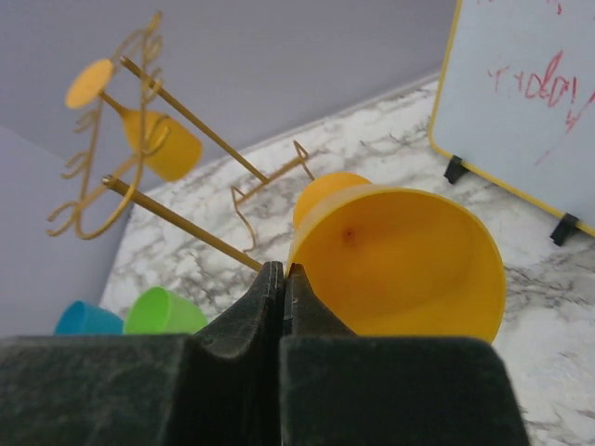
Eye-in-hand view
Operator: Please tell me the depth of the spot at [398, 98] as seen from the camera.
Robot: about 63.8 centimetres
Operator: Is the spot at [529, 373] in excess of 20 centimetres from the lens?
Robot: yes
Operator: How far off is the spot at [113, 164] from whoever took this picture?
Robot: about 89.2 centimetres
